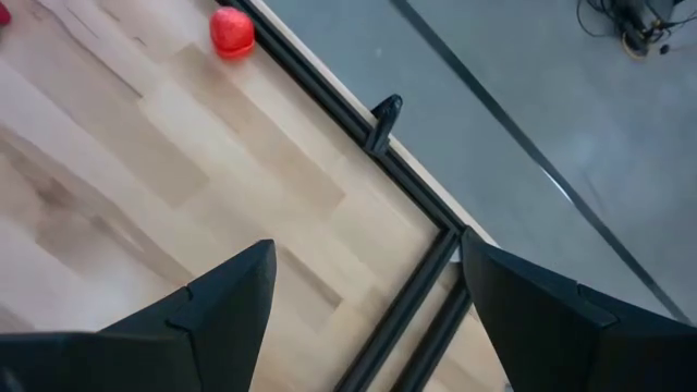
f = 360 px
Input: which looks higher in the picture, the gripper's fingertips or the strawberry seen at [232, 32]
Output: the strawberry seen at [232, 32]
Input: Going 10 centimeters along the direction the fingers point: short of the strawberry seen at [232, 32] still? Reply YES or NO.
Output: YES
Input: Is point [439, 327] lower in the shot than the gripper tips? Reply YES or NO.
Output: YES
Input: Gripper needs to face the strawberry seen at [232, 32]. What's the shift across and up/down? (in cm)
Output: 12.0 to the left, 8.2 up
